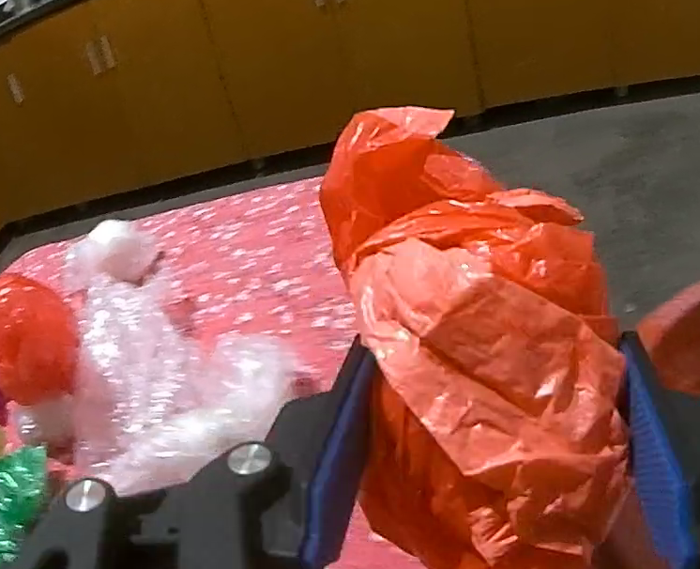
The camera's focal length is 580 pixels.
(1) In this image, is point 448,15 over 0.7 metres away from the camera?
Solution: yes
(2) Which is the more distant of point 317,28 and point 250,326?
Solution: point 317,28
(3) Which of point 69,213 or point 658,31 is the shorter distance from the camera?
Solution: point 658,31
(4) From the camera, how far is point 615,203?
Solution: about 1.22 metres
